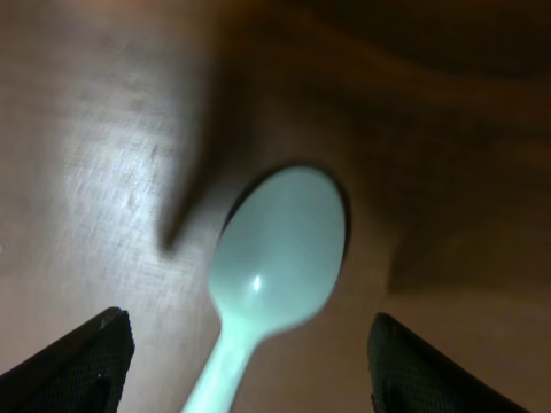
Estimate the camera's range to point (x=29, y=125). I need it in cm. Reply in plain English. Along the camera's viewing axis, point (x=29, y=125) is 9 cm out.
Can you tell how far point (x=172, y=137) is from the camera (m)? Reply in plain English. The distance between the lens and point (x=172, y=137) is 0.09 m.
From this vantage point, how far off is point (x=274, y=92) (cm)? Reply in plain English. In this image, the depth of point (x=274, y=92) is roughly 8 cm.
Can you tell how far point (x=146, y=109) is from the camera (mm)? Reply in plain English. The range from the camera to point (x=146, y=109) is 87 mm.
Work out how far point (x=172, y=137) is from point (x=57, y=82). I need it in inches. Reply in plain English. The estimated distance from point (x=57, y=82) to point (x=172, y=137) is 1 in.
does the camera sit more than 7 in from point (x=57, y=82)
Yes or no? No
